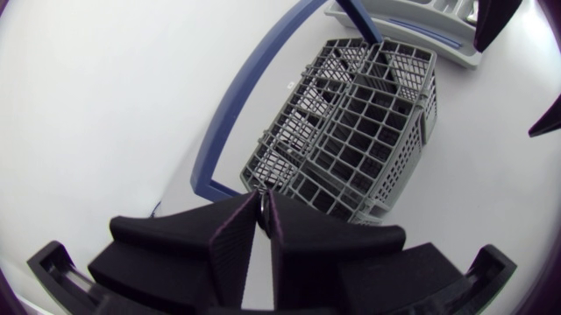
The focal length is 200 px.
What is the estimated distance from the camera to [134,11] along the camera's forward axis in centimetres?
39.0

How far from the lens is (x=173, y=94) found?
590mm

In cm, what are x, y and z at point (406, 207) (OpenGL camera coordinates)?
(16.5, -8.0, -19.5)

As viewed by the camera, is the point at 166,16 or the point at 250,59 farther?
the point at 166,16

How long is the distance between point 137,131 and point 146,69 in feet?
0.730

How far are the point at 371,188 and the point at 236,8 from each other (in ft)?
2.120

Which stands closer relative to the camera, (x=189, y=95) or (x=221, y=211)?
(x=221, y=211)

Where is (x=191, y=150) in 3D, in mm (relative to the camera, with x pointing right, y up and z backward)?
(-302, -27, -700)

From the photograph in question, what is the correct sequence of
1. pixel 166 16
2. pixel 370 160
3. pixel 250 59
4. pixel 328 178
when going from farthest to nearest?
1. pixel 166 16
2. pixel 328 178
3. pixel 370 160
4. pixel 250 59

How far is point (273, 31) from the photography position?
0.119 meters

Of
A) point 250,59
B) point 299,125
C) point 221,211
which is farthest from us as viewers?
point 299,125

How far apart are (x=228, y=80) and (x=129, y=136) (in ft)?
1.359

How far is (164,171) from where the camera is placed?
27.88 inches

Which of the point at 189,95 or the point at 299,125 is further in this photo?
the point at 189,95

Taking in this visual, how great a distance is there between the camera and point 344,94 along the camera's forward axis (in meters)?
0.182

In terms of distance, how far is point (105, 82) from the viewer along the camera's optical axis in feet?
1.477

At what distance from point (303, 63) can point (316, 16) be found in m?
0.212

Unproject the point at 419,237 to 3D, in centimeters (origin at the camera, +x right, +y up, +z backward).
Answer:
(17.4, -11.2, -16.7)

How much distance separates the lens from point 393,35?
0.280m

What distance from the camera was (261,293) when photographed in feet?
0.887

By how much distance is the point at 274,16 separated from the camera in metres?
0.596

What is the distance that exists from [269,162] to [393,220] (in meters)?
0.172

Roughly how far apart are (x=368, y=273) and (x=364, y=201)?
0.363 ft
